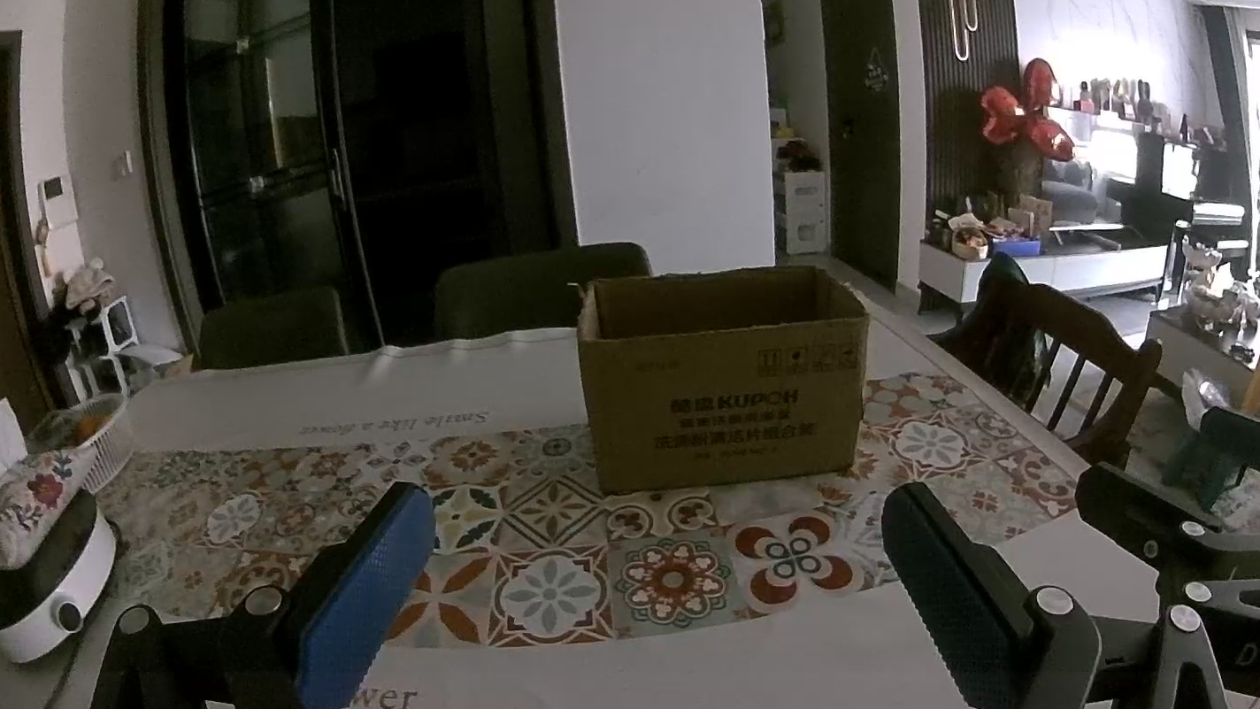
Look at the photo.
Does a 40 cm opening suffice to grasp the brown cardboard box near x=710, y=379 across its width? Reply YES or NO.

YES

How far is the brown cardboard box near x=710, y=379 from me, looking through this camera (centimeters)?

About 41.7 cm from the camera.

